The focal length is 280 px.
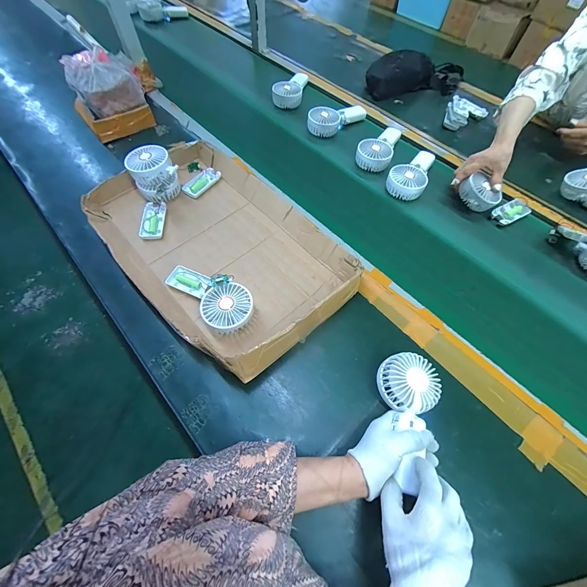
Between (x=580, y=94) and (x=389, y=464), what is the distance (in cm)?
103.5

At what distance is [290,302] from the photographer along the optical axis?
20.84 inches

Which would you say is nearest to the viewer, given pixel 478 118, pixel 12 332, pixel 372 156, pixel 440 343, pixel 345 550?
pixel 345 550

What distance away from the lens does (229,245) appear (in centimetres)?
58.9

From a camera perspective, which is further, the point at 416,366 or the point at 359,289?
the point at 359,289

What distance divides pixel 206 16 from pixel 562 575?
6.050 ft

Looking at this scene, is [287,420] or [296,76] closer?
[287,420]

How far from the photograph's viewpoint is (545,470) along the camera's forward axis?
40.7cm

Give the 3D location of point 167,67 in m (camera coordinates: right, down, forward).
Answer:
(-0.389, -0.699, 0.872)

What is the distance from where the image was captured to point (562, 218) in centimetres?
61.9

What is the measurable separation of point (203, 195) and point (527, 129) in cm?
92.7

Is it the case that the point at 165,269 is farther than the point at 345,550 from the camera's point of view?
Yes

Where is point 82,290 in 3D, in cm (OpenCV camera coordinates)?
(-95.6, -1.4, 127.9)

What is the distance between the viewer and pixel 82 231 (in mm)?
602

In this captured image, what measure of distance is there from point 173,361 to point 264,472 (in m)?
0.235

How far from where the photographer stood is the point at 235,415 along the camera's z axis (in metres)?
0.441

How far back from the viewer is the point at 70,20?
1089mm

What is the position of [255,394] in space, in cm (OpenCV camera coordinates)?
(-6.1, 16.2, 45.5)

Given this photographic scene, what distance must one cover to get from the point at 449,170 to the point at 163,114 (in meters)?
0.795

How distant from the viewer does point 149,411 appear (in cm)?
109.6

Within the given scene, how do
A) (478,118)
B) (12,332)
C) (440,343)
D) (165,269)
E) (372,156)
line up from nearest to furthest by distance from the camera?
1. (440,343)
2. (165,269)
3. (372,156)
4. (478,118)
5. (12,332)

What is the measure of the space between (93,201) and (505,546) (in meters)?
0.906

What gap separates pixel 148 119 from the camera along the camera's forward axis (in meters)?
0.773
